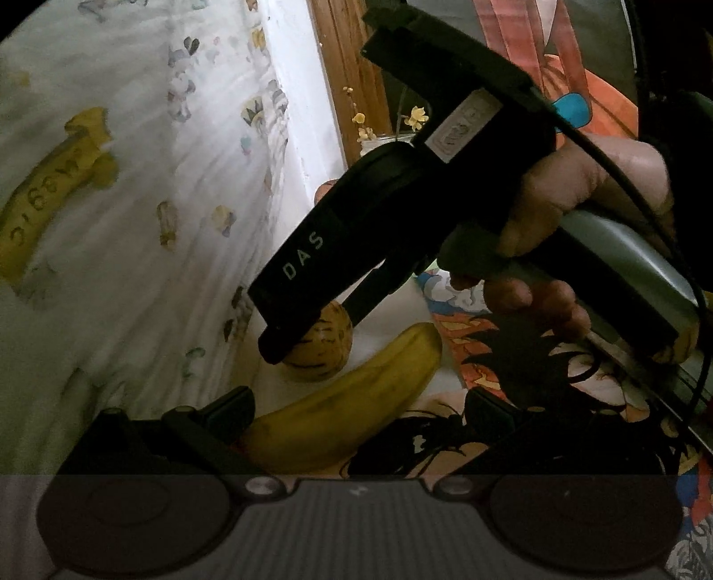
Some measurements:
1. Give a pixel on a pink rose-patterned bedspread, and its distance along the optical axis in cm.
not in this picture
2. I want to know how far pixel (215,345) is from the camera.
around 14.4 centimeters
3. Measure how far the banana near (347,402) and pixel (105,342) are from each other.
around 10.7 centimeters
